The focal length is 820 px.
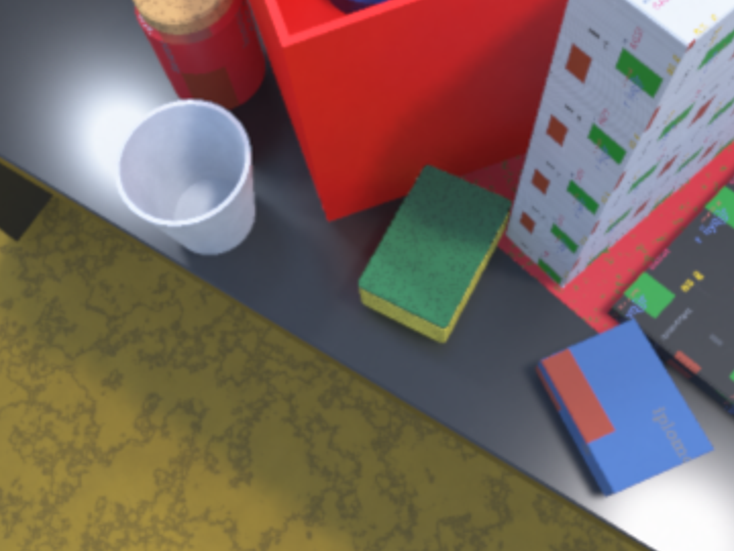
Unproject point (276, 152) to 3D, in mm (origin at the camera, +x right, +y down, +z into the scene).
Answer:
(-70, -96, 626)

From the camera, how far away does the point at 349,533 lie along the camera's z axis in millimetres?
1171

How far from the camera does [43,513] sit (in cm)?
120.0

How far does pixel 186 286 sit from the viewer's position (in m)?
1.31

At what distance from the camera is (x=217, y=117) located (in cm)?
54.6

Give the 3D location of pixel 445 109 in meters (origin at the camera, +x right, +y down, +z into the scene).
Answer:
(0.048, -0.103, 0.510)

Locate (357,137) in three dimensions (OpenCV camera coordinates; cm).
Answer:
(-0.6, -8.5, 50.4)

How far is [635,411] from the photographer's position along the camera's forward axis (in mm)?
521

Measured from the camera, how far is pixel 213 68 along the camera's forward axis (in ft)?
1.90

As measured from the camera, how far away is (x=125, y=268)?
52.11 inches

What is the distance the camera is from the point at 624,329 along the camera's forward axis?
538 mm

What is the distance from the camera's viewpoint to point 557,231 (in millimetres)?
517
